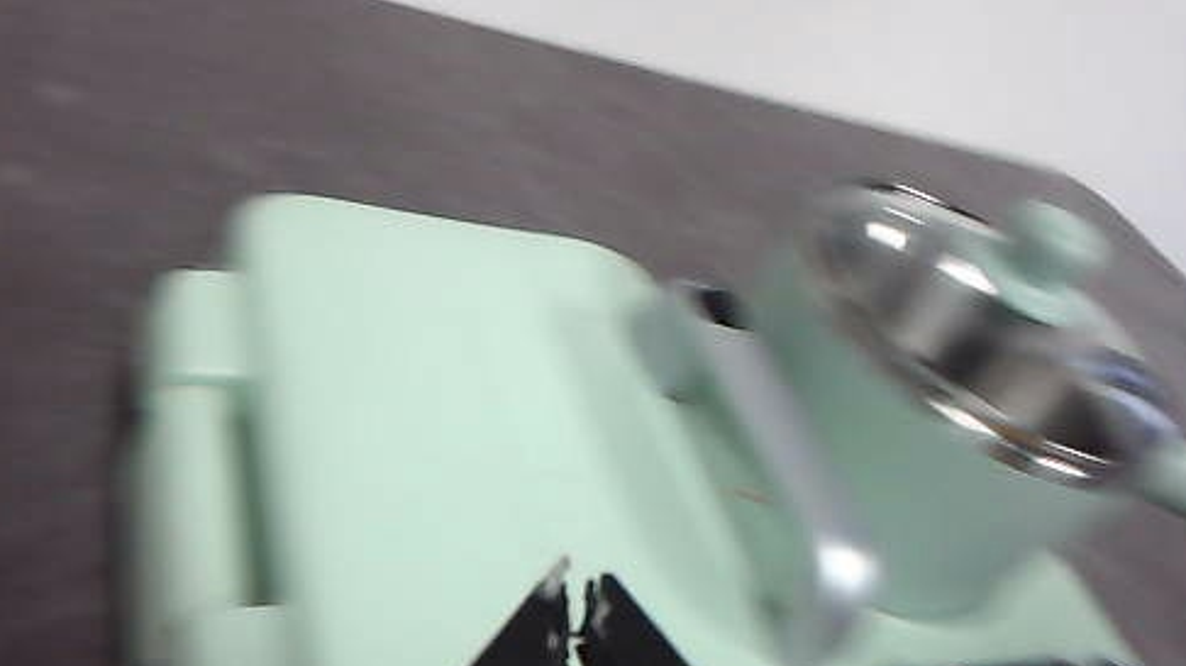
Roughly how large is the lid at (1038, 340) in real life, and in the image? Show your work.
Real span ≈ 14.5 cm
Endpoints: (859, 185), (1156, 443)
Span in pixels = sqrt((1156 - 859)^2 + (443 - 185)^2) = 393 px
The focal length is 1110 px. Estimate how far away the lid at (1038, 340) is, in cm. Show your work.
Distance = focal length * real span / span in pixels = 1110 * 14.5 / 393 = 41.0 cm
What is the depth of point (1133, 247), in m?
1.03
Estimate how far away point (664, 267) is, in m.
0.64
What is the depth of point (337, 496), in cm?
29.4
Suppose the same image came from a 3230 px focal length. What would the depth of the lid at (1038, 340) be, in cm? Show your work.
Distance = focal length * real span / span in pixels = 3230 * 14.5 / 393 = 119.2 cm
